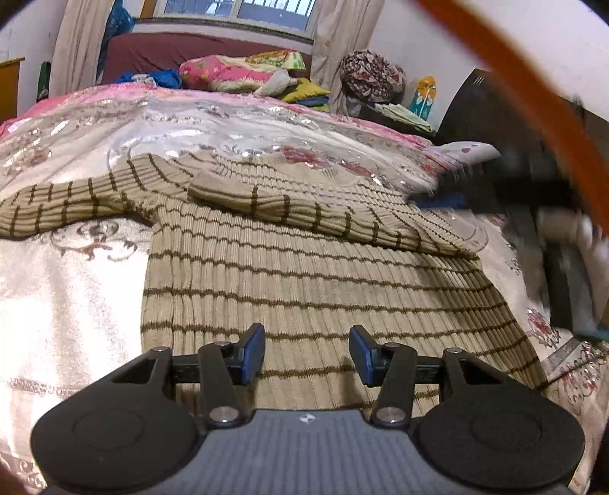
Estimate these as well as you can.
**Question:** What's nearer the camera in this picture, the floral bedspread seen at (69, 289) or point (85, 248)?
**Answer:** The floral bedspread seen at (69, 289)

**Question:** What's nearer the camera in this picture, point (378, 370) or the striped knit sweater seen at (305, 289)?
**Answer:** Point (378, 370)

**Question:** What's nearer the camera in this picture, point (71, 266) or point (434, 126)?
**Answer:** Point (71, 266)

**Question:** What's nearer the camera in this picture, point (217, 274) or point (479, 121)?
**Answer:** Point (217, 274)

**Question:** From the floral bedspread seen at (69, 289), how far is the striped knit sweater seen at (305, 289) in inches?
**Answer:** 6.8 inches

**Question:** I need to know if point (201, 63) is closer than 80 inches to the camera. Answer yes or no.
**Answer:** Yes

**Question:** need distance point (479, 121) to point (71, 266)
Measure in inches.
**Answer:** 66.8 inches

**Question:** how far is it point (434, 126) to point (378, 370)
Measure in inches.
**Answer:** 77.7 inches

